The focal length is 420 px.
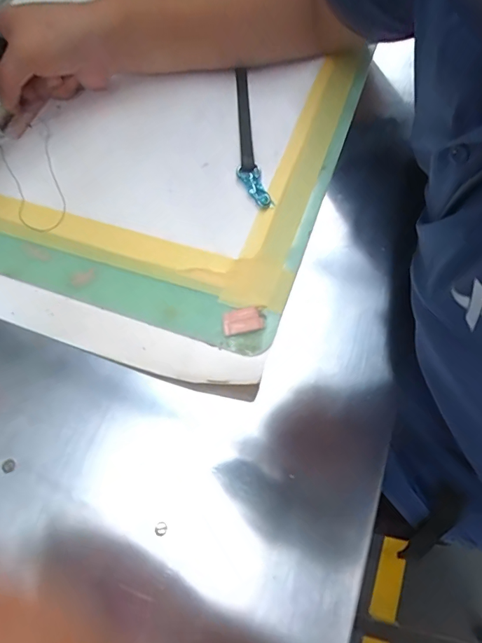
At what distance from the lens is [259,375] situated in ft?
1.066

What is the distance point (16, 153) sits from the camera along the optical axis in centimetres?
43.1

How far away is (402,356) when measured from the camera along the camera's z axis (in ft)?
1.101

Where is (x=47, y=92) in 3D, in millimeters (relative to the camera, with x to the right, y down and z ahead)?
(-197, -233, 428)

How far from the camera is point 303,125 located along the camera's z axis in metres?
0.427

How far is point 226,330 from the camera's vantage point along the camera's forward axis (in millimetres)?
339

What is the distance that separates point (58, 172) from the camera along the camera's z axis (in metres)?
0.428

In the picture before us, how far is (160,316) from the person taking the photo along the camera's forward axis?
0.351m

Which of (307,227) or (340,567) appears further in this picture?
(307,227)

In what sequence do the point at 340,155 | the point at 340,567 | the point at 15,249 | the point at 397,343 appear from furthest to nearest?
the point at 340,155 → the point at 15,249 → the point at 397,343 → the point at 340,567

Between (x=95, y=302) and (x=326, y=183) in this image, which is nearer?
(x=95, y=302)

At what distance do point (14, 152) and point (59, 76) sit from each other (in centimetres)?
8.7

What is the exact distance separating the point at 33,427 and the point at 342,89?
17.14 inches

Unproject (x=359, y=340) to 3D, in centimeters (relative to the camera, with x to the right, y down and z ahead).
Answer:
(9.6, 1.5, 34.2)

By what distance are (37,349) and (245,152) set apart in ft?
0.853

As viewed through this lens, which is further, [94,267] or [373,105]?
[373,105]

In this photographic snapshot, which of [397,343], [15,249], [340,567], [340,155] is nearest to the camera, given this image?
[340,567]

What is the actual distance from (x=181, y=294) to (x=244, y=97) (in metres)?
0.228

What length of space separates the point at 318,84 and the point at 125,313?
319mm

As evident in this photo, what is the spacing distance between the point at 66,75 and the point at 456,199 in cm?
38.1

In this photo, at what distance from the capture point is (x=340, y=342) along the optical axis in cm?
34.0

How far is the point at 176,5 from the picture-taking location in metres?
0.384

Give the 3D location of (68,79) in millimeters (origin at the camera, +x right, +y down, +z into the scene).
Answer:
(-172, -241, 420)
